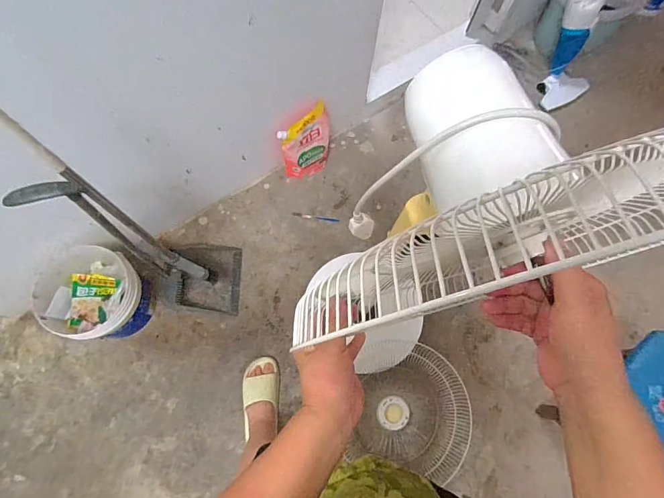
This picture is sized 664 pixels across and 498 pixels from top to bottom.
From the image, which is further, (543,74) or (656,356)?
(543,74)

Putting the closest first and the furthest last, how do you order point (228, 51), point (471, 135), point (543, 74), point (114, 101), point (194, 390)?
1. point (471, 135)
2. point (114, 101)
3. point (228, 51)
4. point (194, 390)
5. point (543, 74)

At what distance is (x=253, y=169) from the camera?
1297 mm

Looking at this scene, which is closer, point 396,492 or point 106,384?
point 396,492

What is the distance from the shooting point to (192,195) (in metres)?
1.23

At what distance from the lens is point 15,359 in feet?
3.75

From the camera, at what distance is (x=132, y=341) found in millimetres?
1165

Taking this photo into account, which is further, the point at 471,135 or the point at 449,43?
the point at 449,43

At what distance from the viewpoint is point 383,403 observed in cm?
114.2

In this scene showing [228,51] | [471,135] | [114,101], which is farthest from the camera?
[228,51]

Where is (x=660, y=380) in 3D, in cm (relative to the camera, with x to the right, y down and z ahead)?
(81.3, 32.6, 94.3)

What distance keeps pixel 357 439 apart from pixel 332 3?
1.26 m

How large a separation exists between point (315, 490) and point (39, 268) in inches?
40.62

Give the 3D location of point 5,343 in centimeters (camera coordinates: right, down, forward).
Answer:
(-99.3, 28.6, 115.8)

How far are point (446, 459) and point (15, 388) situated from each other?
1.28 meters

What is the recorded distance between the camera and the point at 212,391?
1152 millimetres

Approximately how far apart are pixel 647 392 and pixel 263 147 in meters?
1.26

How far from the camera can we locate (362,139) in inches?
56.59

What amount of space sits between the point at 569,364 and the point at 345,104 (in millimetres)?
1214

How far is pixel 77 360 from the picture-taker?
1143 mm

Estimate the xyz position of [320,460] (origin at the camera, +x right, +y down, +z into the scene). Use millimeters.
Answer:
(-10, 187, 337)

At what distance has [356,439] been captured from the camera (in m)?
1.12

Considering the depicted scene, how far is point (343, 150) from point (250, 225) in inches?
18.21
